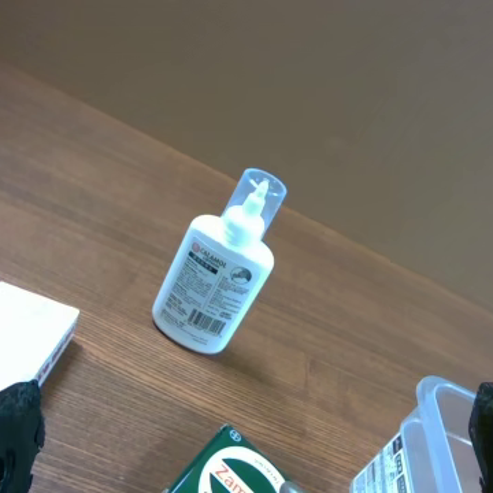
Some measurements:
Question: How much space is there between your fingertips and the white carton located at (2, 351)? No need to be exact.
Answer: Approximately 0.19 m

Question: How far is the green packet located at (229, 470) from the end of the gripper fingers? No need to be exact.
Answer: Approximately 0.17 m

